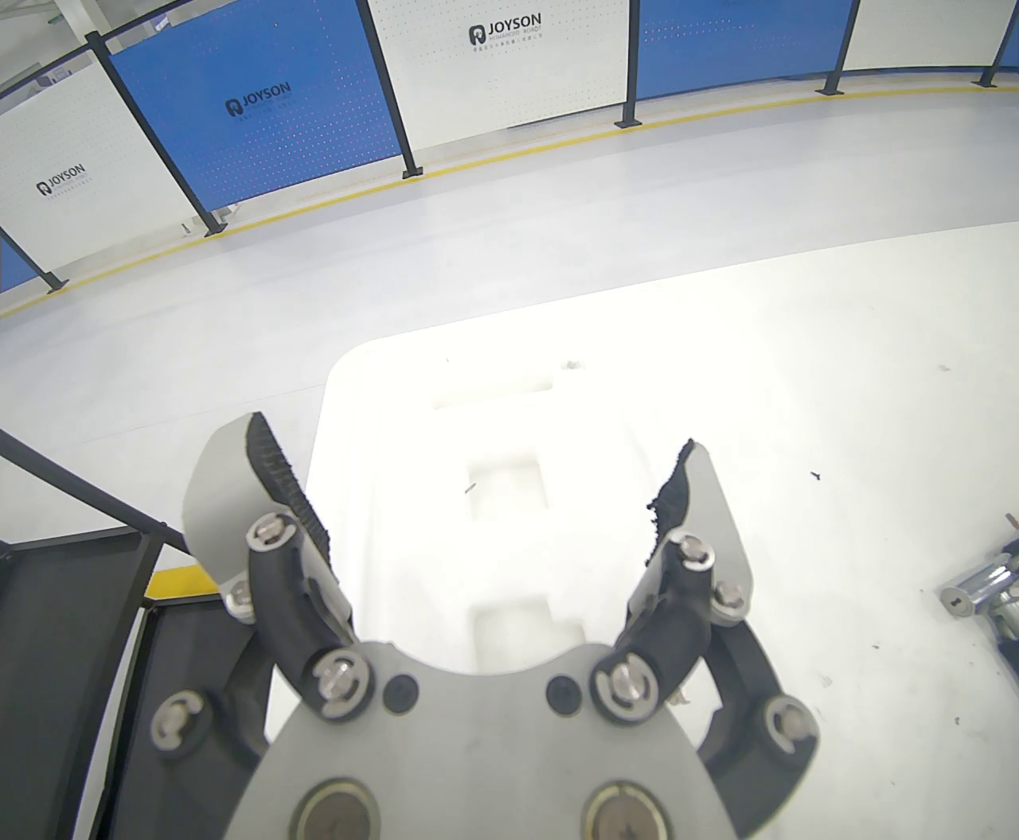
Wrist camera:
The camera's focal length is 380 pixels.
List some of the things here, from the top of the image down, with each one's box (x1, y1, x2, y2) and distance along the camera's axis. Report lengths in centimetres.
- blue partition panel: [113, 0, 399, 209], 199.5 cm
- blue partition panel: [637, 0, 851, 99], 206.4 cm
- white partition panel: [370, 0, 629, 148], 206.2 cm
- white foam tray: [308, 224, 1019, 840], 23.9 cm

